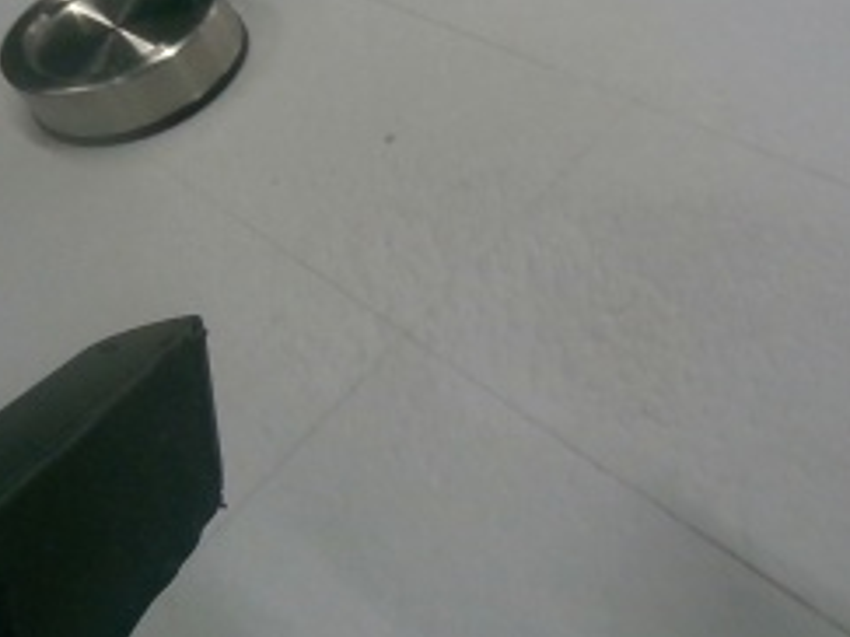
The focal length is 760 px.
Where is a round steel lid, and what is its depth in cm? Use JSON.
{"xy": [127, 47], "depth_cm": 23.2}
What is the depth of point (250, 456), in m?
0.165
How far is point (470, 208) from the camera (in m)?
0.199
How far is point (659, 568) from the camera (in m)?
0.141
